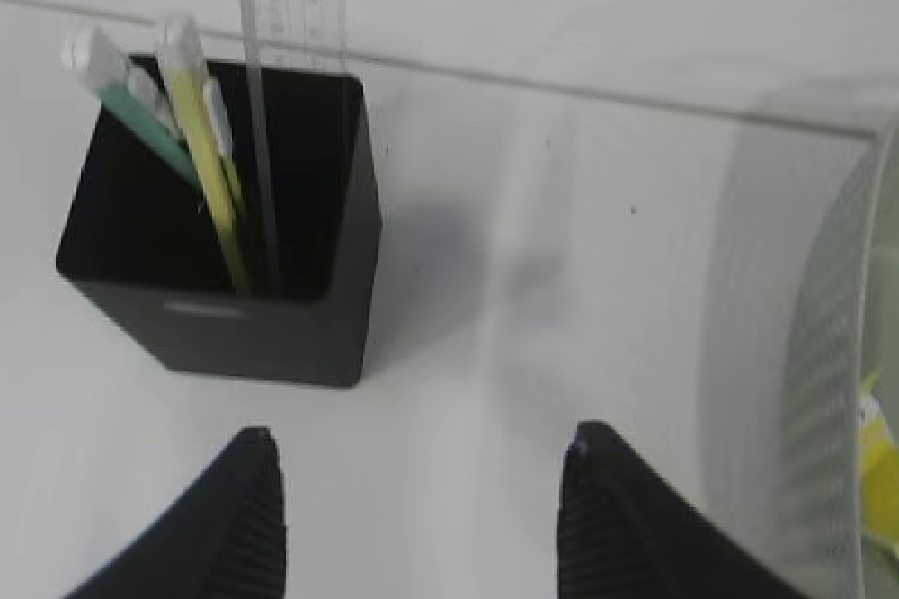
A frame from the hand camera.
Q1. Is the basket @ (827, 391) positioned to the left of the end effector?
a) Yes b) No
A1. b

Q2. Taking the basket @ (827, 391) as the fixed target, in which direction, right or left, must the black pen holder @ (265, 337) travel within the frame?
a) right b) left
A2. a

